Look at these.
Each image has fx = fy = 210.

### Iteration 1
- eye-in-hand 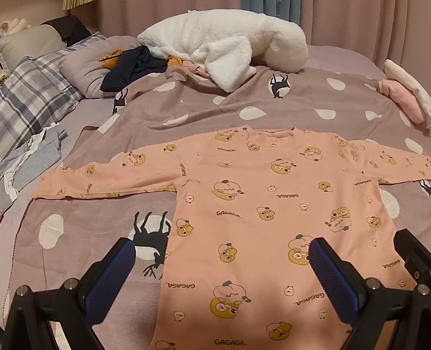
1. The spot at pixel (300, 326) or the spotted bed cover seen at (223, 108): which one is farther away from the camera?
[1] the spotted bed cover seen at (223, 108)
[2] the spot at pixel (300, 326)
1
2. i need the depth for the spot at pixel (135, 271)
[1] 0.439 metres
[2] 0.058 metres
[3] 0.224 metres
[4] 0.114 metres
3

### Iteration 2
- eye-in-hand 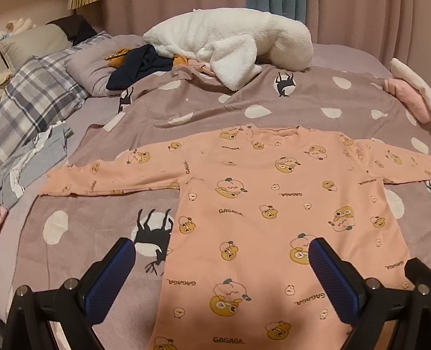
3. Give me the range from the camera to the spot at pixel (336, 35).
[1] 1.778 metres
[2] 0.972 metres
2
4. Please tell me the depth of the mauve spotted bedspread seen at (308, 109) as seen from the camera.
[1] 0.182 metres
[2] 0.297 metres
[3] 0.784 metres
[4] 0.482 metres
4
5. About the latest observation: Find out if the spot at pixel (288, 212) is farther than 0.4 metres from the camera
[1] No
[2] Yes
1

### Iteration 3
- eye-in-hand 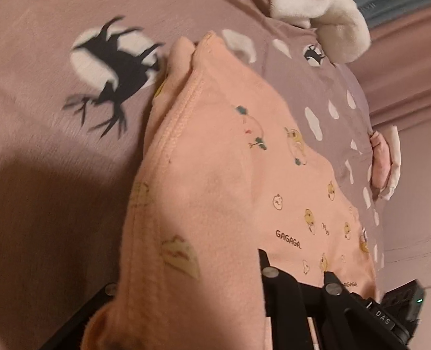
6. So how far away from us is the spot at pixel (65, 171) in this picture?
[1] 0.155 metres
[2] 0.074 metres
2
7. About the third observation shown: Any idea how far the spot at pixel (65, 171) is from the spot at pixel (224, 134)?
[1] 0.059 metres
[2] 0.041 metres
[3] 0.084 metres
3
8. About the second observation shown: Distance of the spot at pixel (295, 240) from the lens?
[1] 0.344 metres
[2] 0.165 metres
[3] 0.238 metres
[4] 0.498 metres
3
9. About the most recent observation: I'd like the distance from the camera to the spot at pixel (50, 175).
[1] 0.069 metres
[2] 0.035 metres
1
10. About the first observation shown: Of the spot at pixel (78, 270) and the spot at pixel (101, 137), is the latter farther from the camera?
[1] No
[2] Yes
2
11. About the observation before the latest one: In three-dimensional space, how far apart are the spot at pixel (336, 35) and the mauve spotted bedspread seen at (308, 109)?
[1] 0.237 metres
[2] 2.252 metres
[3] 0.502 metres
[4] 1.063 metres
4
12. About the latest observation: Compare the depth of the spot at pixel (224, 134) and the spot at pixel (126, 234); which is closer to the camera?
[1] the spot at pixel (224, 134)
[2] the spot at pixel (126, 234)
2
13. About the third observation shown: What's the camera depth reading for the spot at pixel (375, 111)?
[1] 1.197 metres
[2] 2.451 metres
1
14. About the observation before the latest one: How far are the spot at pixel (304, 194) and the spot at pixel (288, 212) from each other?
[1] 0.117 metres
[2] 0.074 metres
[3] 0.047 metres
3
